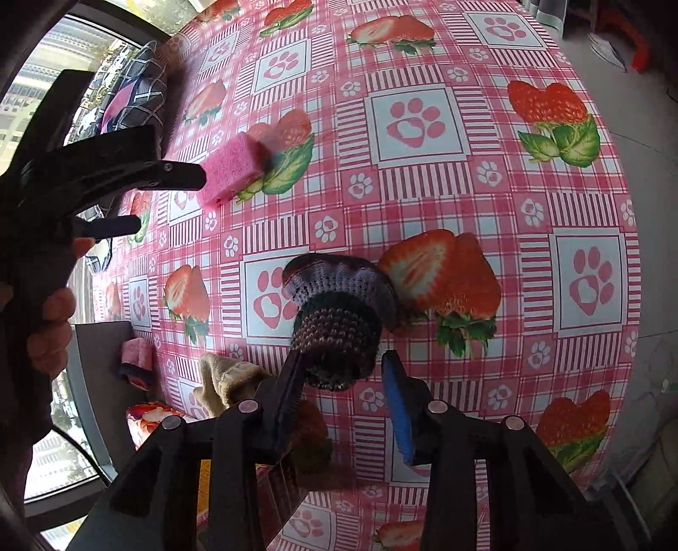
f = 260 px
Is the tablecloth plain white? No, it's patterned.
For this image, determine the depth of the point at pixel (138, 360). [cm] Leave out the unit. 26.6
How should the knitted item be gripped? Grip it gently by its thicker knitted part so the yarn doesn't snag or stretch.
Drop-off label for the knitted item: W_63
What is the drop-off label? The drop-off label for the knitted item is W_63.
Measure the straight-line distance from the point at pixel (138, 360) to the sponge at pixel (231, 172). [cm] Leave out the unit. 27.4
What's the z-distance of the spot at pixel (526, 288) from the camera in cm? Leave out the unit. 13.8
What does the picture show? Black grippers are over a table with a strawberry and paw-print tablecloth, with a knitted item, a pink sponge and other things on it.
Tell which is farther away: the sponge at pixel (231, 172) or the spot at pixel (160, 193). spot at pixel (160, 193)
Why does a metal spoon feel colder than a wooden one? Metal conducts heat away from your hand faster than wood does.
